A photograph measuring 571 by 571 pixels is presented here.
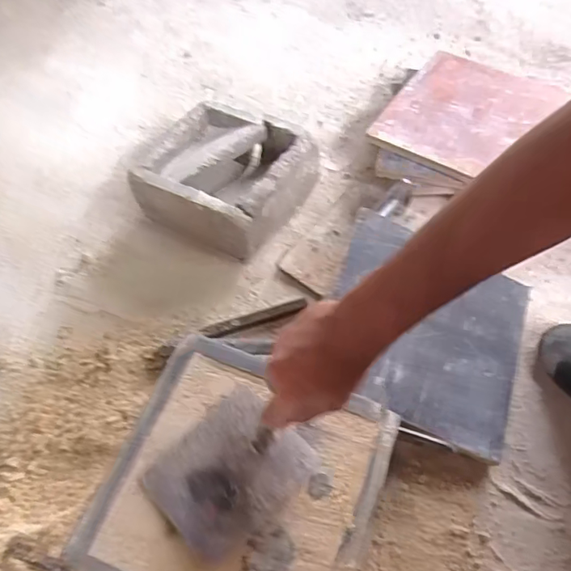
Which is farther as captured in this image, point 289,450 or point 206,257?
point 206,257

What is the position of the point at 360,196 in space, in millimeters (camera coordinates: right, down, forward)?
(116, -138, 805)

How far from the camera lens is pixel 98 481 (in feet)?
1.857

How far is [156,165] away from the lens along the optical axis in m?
0.726

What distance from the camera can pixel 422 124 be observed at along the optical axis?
785mm

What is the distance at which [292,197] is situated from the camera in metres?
0.749

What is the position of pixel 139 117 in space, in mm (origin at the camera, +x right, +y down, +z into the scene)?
(-254, -293, 902)

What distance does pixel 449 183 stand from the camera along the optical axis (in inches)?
29.57

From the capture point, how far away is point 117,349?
66.4 centimetres

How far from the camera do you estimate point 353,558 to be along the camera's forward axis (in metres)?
0.443

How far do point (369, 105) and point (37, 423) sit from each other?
0.709 m

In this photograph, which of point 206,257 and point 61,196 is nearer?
point 206,257

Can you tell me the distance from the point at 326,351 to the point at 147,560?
0.239 metres

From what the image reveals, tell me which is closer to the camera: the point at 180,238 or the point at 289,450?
the point at 289,450

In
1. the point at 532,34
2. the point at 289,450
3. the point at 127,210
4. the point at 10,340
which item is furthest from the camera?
the point at 532,34

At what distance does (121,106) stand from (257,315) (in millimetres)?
490

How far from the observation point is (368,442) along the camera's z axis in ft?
1.614

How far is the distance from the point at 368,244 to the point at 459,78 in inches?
14.75

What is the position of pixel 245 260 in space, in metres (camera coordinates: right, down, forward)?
(-0.057, -0.035, 0.741)

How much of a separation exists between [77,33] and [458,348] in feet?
3.071

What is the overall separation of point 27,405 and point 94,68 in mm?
640

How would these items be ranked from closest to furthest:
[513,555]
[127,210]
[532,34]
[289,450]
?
[289,450] < [513,555] < [127,210] < [532,34]

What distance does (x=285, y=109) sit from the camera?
89.6 centimetres
